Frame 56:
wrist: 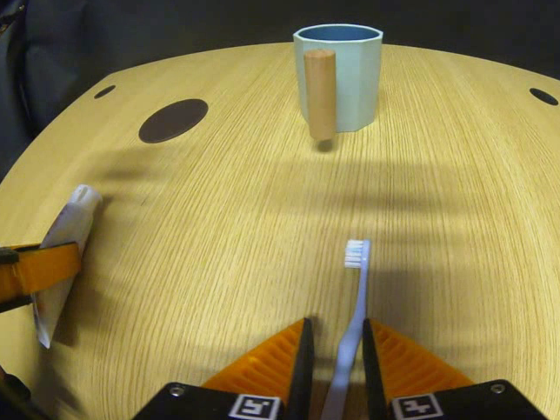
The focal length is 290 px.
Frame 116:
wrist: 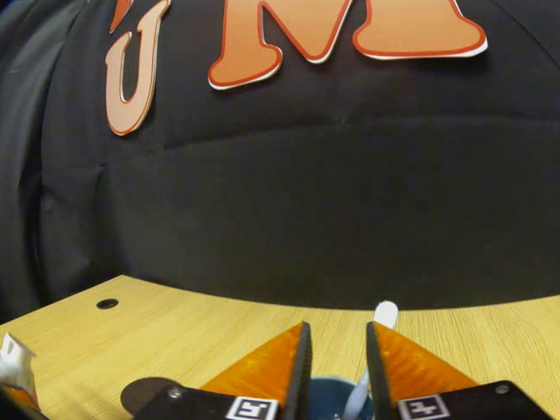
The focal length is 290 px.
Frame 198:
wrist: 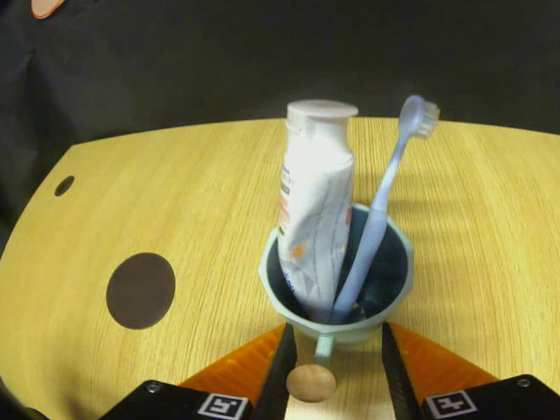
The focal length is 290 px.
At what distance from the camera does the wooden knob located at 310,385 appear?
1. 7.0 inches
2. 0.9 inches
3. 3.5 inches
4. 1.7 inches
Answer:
3
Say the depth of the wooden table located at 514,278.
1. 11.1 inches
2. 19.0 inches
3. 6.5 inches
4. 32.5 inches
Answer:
3
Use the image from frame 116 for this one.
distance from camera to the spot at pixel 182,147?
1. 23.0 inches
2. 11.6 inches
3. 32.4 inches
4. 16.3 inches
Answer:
4
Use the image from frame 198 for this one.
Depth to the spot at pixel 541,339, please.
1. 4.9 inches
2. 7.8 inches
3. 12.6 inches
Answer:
1
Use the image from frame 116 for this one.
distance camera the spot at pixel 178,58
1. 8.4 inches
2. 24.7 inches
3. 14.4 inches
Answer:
3
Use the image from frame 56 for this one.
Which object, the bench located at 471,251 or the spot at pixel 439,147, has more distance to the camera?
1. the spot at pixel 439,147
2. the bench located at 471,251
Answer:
1
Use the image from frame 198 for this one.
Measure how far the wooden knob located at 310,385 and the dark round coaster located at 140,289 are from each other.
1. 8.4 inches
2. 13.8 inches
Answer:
1
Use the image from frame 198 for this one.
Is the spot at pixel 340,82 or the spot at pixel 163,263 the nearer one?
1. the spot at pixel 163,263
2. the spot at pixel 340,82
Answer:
1
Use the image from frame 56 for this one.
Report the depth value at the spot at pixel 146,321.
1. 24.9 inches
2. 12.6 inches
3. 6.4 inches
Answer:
3
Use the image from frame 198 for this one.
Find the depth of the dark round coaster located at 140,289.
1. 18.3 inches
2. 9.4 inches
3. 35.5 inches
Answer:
2
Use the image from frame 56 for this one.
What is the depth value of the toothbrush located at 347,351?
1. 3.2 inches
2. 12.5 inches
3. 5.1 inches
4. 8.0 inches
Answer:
3
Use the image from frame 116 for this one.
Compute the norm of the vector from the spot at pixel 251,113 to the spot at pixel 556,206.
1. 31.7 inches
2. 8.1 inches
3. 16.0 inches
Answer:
3
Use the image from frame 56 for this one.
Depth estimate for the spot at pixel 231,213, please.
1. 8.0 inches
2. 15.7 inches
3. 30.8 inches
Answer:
1
